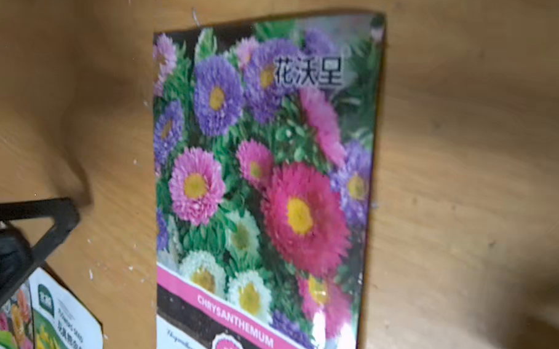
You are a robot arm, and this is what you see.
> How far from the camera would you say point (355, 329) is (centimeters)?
13.5 cm
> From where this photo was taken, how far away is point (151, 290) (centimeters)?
21.2 cm
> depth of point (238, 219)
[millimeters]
164 mm
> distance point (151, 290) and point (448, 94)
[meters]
0.169 m
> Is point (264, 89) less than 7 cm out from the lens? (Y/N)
N
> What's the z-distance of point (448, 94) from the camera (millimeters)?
110 mm
